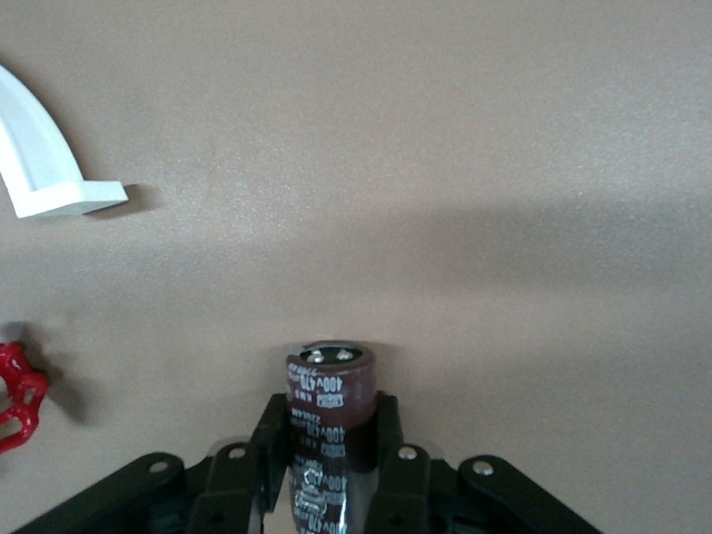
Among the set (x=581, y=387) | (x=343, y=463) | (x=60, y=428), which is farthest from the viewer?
(x=60, y=428)

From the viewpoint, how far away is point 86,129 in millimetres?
162

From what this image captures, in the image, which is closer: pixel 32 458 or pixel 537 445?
pixel 537 445

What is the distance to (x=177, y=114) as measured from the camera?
15.8cm

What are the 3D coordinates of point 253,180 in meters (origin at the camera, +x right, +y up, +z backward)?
(-0.039, 0.033, -0.158)

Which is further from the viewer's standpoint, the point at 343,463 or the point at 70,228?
the point at 70,228

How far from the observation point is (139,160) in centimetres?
16.1

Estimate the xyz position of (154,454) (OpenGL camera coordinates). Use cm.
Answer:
(-5.4, -4.8, -11.2)

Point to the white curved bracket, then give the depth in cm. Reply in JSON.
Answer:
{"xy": [46, 166], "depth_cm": 15.0}

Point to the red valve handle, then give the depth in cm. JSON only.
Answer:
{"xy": [15, 395], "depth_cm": 15.9}

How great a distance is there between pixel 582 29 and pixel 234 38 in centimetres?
11.9

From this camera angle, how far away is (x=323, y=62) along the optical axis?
15.0 centimetres

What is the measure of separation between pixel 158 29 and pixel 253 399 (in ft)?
0.465

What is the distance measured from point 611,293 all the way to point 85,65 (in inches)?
8.19

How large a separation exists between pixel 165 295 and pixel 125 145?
5.8cm

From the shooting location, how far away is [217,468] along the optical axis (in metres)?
0.110

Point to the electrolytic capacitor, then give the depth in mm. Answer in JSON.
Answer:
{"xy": [327, 395], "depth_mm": 131}

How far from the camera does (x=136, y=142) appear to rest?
16.0 cm

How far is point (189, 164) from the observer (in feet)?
0.523

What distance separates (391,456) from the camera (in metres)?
0.116
